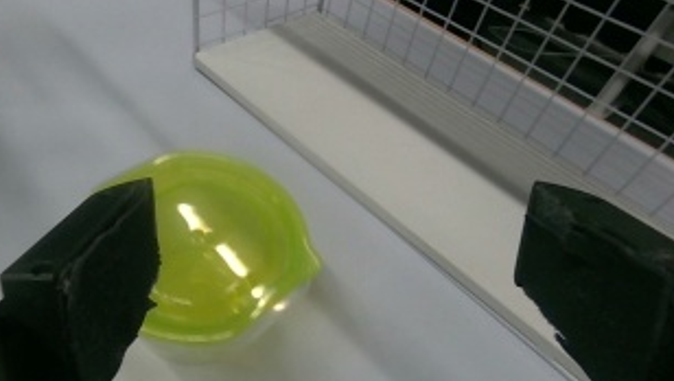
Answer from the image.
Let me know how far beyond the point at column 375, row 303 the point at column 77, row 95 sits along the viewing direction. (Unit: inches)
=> ~2.5 inches.
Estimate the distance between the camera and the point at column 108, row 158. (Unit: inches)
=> ~12.3 inches.
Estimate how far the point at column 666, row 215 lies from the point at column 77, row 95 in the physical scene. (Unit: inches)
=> ~17.9 inches.
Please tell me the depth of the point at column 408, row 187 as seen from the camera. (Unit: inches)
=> ~13.3 inches.
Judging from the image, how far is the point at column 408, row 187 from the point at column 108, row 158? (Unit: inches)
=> ~8.2 inches.
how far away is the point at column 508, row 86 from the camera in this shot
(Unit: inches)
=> ~18.3 inches.
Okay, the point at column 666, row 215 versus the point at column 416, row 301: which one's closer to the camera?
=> The point at column 416, row 301.
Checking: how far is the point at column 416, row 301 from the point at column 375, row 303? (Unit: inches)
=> ~1.0 inches.
